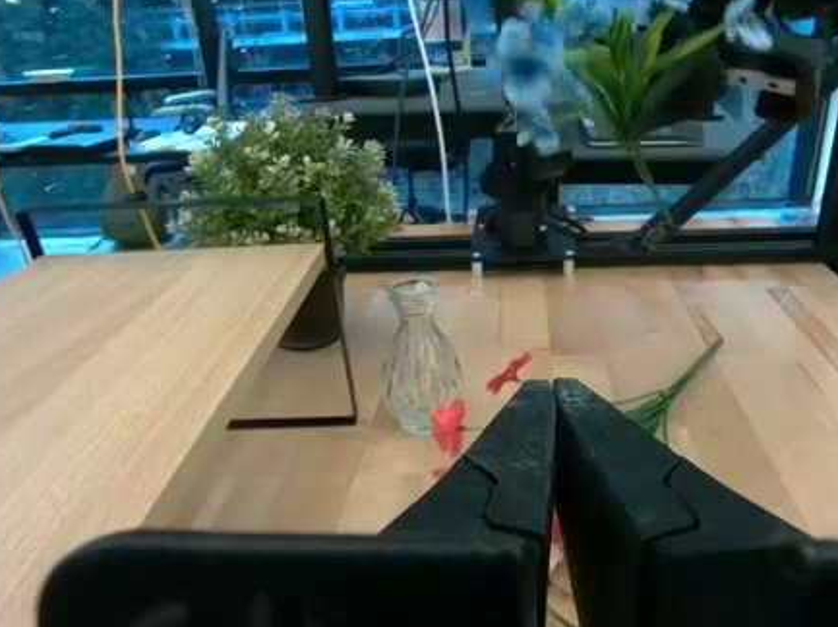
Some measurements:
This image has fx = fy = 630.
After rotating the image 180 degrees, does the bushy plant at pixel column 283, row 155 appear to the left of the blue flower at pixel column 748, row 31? No.
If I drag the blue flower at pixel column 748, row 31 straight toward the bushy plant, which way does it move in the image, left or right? Left.
